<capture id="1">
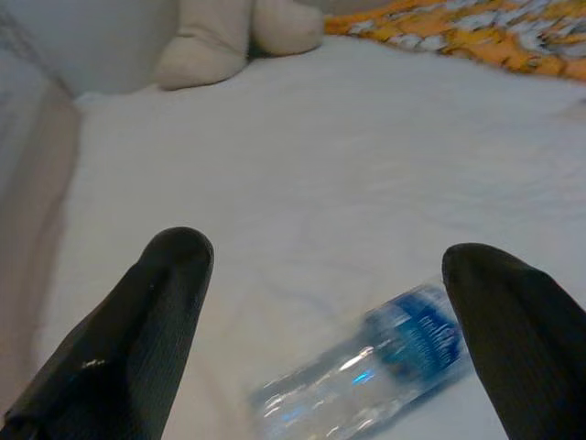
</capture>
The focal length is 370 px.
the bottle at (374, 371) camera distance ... 264 millimeters
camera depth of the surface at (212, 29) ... 942 millimeters
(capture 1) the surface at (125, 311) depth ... 65 millimeters
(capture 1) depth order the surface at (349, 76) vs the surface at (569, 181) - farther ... The surface at (349, 76)
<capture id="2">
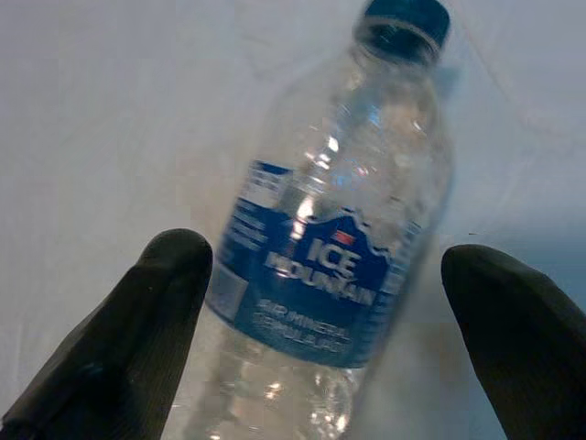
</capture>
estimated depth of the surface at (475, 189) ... 127 millimeters
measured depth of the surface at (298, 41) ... 179 millimeters
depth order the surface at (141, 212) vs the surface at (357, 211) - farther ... The surface at (141, 212)
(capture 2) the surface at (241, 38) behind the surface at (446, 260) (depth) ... 100 millimeters
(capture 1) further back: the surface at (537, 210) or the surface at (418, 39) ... The surface at (418, 39)
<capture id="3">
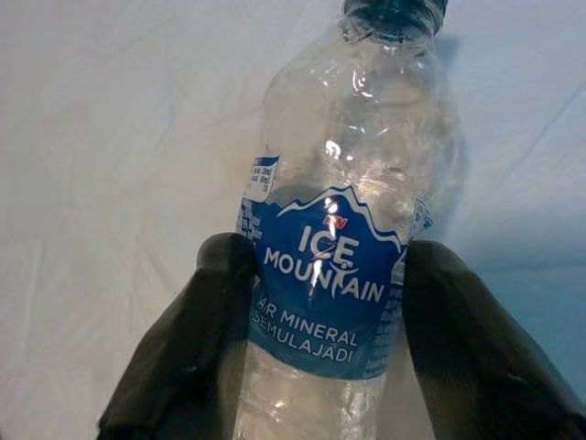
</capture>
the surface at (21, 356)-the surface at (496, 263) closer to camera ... The surface at (496, 263)
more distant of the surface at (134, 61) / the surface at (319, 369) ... The surface at (134, 61)
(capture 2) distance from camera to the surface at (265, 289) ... 104 millimeters
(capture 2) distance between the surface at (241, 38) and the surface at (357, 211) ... 144 millimeters
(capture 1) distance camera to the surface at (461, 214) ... 417 millimeters
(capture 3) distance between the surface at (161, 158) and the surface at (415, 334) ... 163 millimeters
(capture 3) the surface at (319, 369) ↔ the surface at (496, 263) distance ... 57 millimeters
